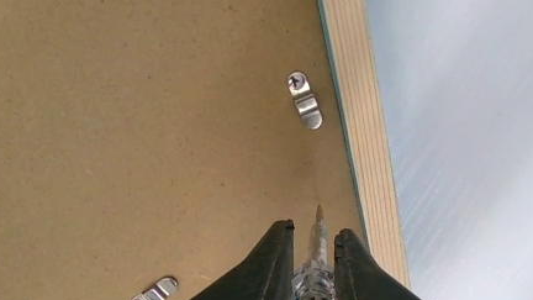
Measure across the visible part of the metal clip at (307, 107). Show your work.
True size ~ 2.3 cm
Edges: (293, 73), (317, 128)
Apparent size = sqrt((317 - 293)**2 + (128 - 73)**2) = 60 px
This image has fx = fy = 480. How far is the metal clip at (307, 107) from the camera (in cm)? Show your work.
Depth = focal length * true size / apparent size = 480 * 2.3 / 60 = 18.4 cm
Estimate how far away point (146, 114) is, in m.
0.183
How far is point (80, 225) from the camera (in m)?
0.192
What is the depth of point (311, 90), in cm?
19.1
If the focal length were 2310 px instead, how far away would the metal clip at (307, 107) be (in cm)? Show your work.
Depth = focal length * true size / apparent size = 2310 * 2.3 / 60 = 88.5 cm
